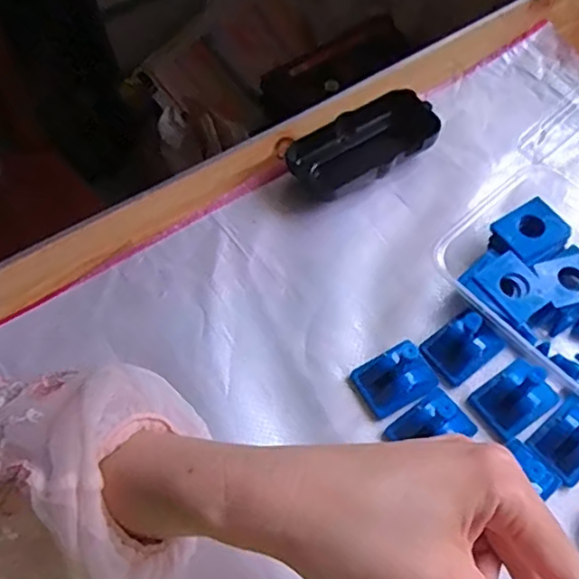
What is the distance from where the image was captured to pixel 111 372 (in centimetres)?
26.2

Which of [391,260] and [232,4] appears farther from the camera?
[232,4]

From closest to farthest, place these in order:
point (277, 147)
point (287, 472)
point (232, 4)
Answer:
point (287, 472), point (277, 147), point (232, 4)

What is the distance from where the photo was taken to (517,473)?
0.22m

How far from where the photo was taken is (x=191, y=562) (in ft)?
1.05

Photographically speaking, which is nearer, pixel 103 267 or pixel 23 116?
pixel 103 267

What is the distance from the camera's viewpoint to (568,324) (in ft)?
1.29

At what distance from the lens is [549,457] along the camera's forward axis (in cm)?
35.2

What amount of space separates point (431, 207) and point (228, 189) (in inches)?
5.71

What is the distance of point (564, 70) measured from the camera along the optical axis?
50.5cm

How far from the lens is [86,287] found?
42.1 cm

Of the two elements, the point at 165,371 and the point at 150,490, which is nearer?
the point at 150,490

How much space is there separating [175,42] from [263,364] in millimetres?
916

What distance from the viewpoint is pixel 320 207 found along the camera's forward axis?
0.45 m

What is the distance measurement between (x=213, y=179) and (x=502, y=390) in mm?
243

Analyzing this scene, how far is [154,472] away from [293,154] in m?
0.27

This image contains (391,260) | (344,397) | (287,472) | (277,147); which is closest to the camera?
(287,472)

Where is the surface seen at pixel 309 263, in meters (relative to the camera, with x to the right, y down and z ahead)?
(0.014, -0.018, 0.428)

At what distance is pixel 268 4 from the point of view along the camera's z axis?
1159mm

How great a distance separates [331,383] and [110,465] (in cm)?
16.6

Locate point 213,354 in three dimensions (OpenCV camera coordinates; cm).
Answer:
(-4.7, 4.1, 39.1)

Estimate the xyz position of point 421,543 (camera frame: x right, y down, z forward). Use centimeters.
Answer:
(4.4, 8.4, 20.6)

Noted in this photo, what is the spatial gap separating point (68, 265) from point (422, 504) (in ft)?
1.00
